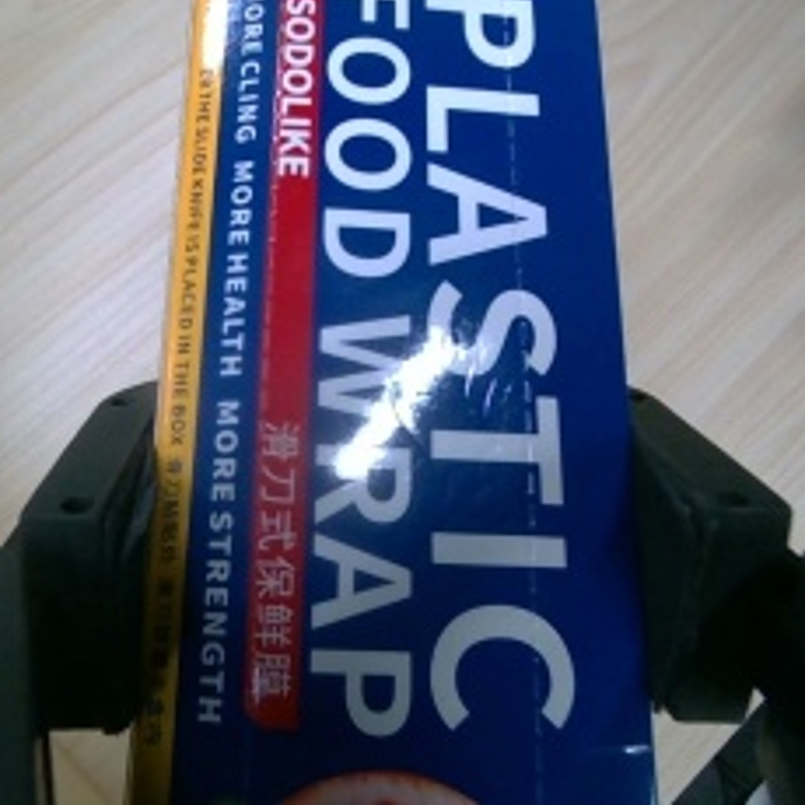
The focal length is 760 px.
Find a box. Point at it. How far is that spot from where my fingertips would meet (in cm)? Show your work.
Where the fingertips would meet: pixel (362, 435), depth ≈ 11.4 cm
Box: pixel (393, 649), depth ≈ 7.8 cm
Ahead = object depth − fingertip depth = 7.8 − 11.4 = -3.6 cm
Right of the fingertips ≈ 0.0 cm
Down from the fingertips ≈ 2.0 cm
Distance = √(ahead² + right² + down²) = √((-3.6)² + 0.0² + 2.0²) = 4.1 cm
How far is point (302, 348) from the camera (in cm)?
8.9
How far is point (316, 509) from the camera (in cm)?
8.3
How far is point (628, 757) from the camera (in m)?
0.08
